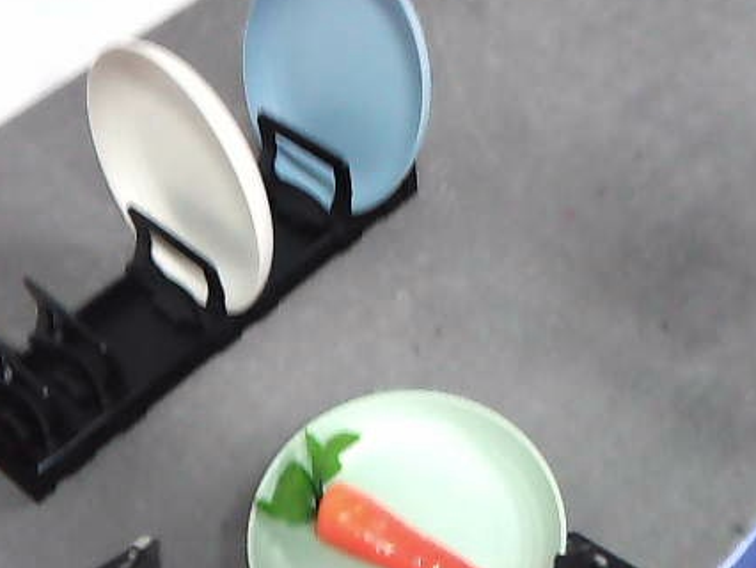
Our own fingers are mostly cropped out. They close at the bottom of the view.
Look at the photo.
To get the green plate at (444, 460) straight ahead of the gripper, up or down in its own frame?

down

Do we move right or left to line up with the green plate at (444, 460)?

right

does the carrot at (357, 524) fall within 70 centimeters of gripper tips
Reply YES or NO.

YES

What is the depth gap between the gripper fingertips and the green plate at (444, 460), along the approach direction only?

39.1 centimeters

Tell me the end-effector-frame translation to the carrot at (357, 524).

0.2 centimeters to the left, 17.9 centimeters down and 33.3 centimeters forward

